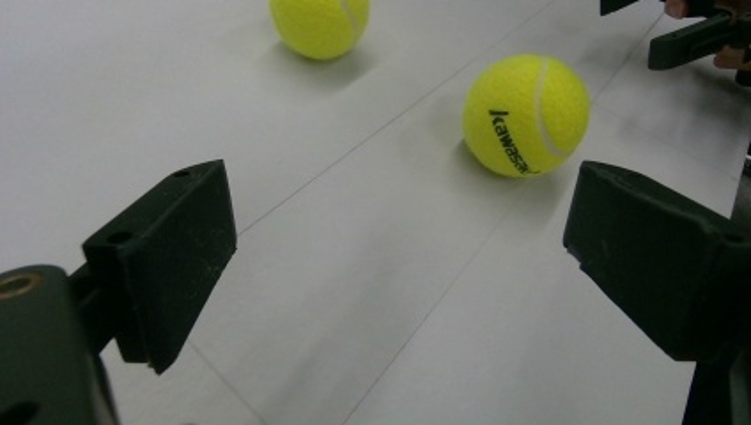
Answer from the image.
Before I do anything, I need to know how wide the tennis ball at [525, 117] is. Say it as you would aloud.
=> Six centimetres.
